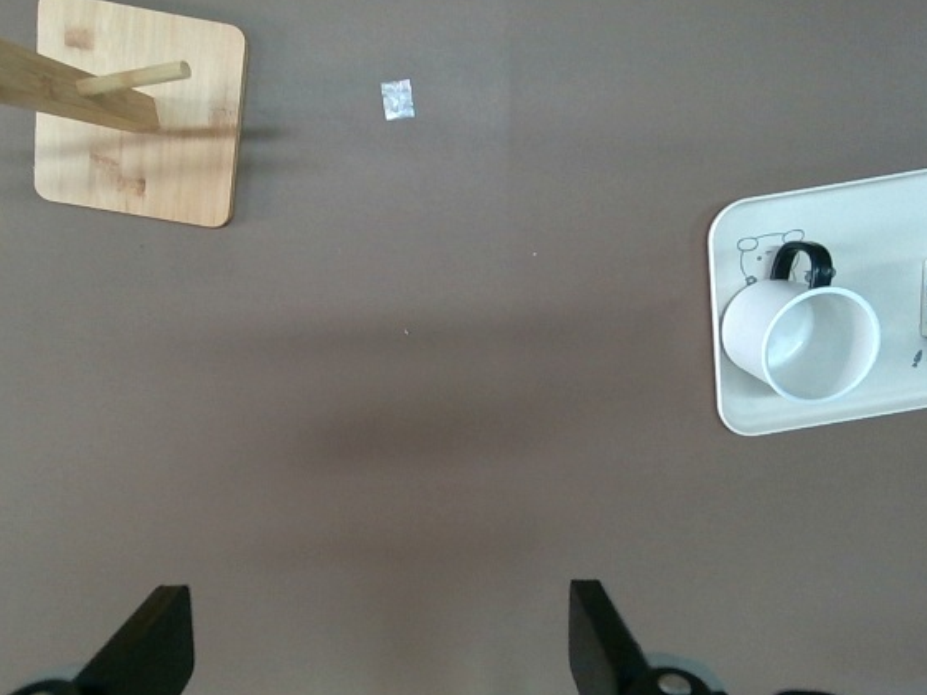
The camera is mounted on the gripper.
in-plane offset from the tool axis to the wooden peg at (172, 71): Left: 13.5 cm / up: 20.7 cm.
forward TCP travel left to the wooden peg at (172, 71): 22.1 cm.
